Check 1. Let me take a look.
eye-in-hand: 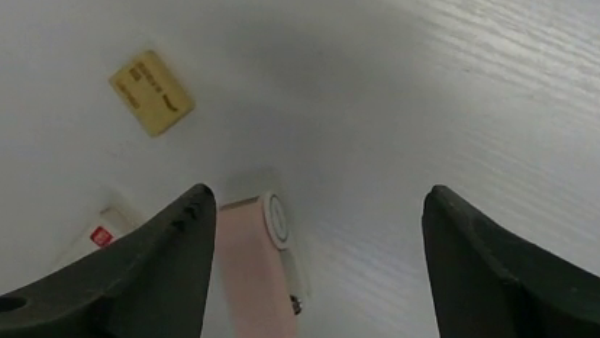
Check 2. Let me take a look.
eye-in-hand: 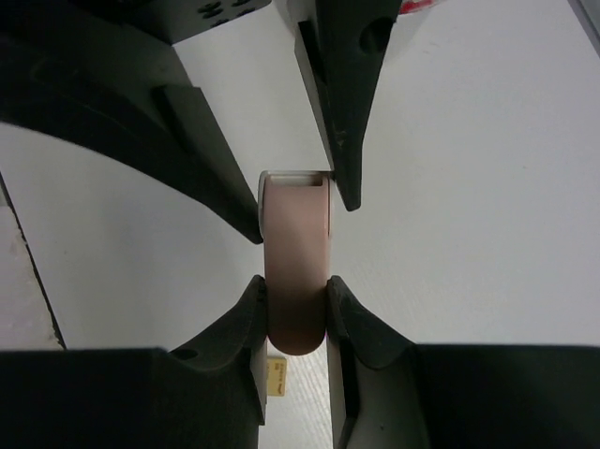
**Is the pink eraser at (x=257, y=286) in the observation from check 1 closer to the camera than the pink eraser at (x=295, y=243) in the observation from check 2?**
No

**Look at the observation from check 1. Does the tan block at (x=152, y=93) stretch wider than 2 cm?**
Yes

